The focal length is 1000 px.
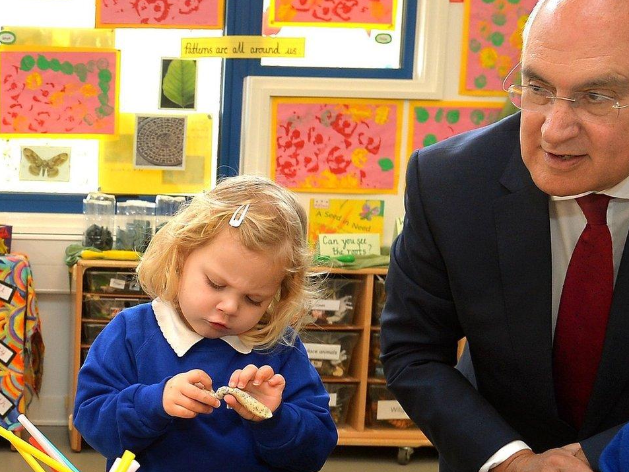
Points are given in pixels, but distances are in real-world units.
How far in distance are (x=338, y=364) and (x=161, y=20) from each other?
162 centimetres

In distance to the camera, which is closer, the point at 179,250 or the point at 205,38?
the point at 179,250

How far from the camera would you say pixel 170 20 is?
424 cm

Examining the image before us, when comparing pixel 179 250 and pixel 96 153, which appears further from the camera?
pixel 96 153

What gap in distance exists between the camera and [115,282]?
3900 mm

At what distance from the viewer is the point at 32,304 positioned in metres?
3.85

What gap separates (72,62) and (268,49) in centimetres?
82

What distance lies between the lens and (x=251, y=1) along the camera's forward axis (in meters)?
4.29

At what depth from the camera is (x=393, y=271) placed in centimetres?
188

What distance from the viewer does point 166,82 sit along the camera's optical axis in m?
4.31

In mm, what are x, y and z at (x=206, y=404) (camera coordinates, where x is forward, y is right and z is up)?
(1431, -155, -244)

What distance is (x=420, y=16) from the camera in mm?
4383

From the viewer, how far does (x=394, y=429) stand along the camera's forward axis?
13.6ft

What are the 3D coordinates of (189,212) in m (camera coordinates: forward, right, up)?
(1.74, -0.22, 0.04)

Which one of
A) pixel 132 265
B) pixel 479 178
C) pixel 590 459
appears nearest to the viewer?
pixel 590 459

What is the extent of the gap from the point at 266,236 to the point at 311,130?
2.76 meters

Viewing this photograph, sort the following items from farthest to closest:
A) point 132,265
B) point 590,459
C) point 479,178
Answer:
point 132,265, point 479,178, point 590,459

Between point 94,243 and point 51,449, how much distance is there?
2.92m

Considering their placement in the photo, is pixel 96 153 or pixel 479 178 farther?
pixel 96 153

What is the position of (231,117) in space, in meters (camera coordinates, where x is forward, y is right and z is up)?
(4.34, -0.36, 0.51)

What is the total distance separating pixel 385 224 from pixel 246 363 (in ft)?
9.32

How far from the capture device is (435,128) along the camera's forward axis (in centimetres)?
443

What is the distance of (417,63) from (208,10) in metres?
0.93
